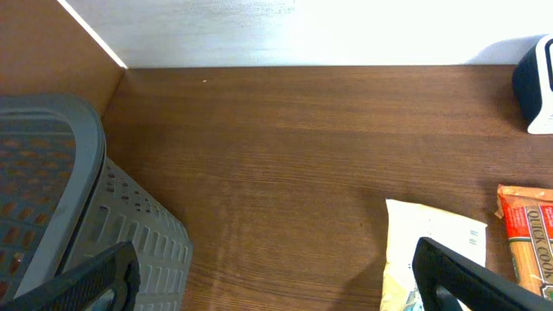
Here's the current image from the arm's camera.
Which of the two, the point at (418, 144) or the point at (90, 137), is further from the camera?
The point at (418, 144)
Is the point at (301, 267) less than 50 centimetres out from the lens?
Yes
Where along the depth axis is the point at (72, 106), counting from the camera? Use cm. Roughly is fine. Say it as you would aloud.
Twenty-one centimetres
